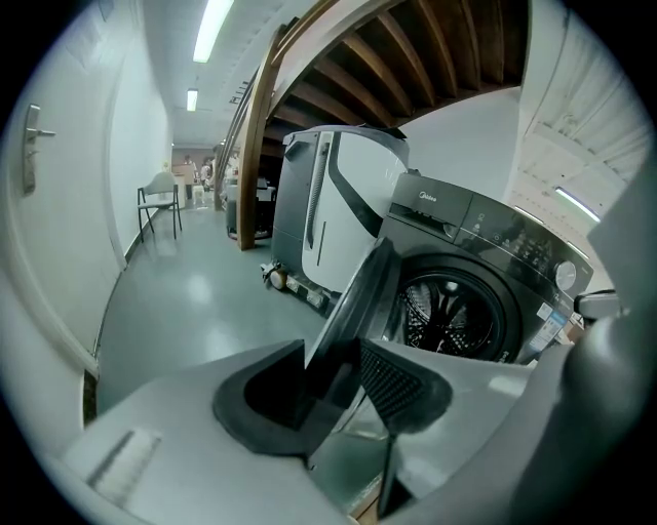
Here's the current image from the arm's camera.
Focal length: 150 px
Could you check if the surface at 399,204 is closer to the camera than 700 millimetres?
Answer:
Yes.
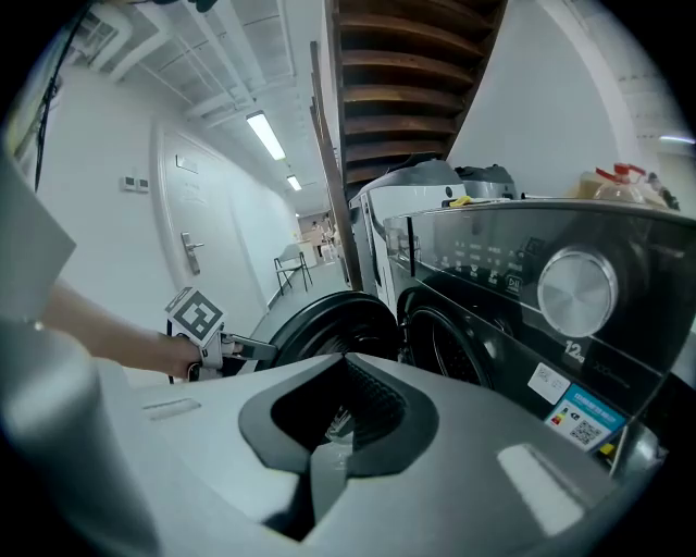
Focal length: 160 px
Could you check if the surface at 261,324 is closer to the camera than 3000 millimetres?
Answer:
Yes.
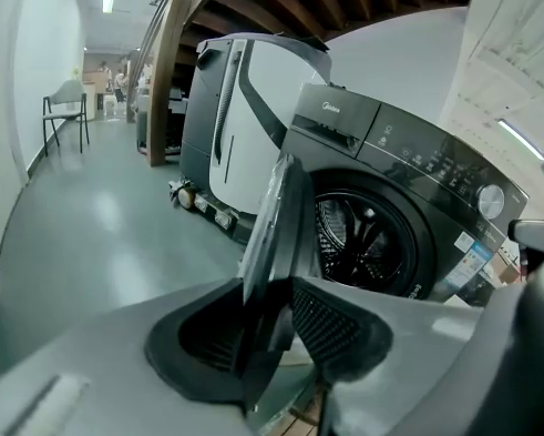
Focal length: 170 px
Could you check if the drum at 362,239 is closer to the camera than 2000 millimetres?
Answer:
Yes.
